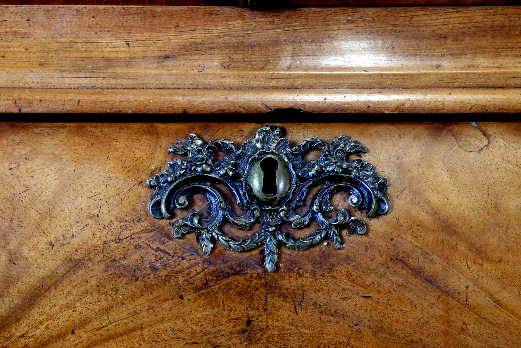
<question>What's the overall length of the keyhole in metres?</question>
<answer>Around 0.019 metres.</answer>
